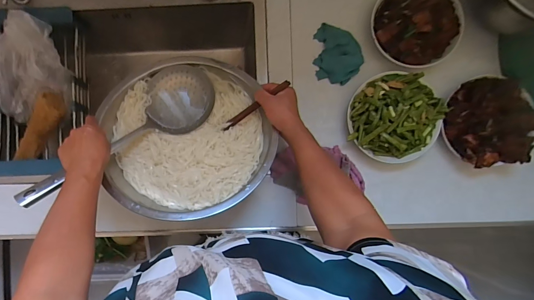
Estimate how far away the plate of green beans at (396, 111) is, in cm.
58.8
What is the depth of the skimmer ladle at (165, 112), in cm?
55.8
